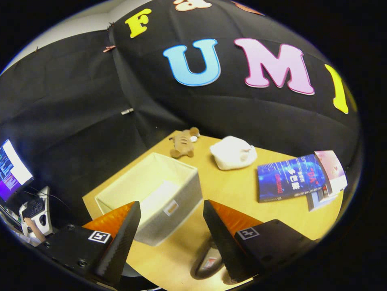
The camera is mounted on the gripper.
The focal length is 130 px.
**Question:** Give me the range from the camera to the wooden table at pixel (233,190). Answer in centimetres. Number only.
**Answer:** 44.1

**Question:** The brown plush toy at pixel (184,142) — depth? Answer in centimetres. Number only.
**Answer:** 67.5

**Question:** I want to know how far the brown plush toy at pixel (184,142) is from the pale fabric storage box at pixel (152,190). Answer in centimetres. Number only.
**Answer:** 31.7

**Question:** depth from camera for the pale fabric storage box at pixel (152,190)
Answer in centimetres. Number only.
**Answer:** 47.8

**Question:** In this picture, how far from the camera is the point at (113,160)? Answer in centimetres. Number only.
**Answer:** 92.5

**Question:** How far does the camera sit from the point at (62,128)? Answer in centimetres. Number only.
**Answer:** 57.3

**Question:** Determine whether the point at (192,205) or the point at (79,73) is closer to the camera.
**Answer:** point at (192,205)

